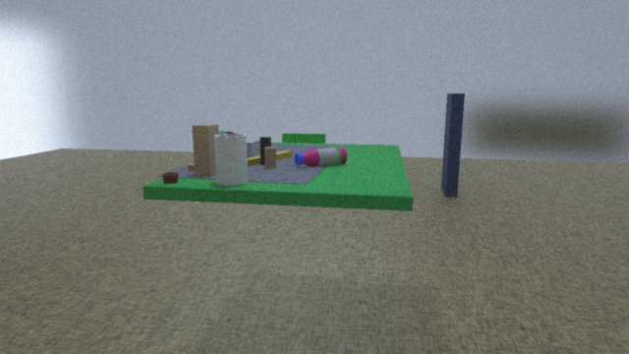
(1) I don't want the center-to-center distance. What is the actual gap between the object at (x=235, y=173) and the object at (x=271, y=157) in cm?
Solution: 12 cm
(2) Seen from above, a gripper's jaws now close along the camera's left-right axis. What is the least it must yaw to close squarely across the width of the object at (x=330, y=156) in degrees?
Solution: 65°
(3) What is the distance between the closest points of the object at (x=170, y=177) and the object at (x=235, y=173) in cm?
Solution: 8 cm
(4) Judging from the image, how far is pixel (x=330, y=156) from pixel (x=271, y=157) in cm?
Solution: 15 cm
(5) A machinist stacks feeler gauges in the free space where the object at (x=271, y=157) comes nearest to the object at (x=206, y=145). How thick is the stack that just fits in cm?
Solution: 11 cm
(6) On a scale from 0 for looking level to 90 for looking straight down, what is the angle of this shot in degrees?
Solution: 12°
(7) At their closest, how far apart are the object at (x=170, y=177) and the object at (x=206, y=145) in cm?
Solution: 6 cm
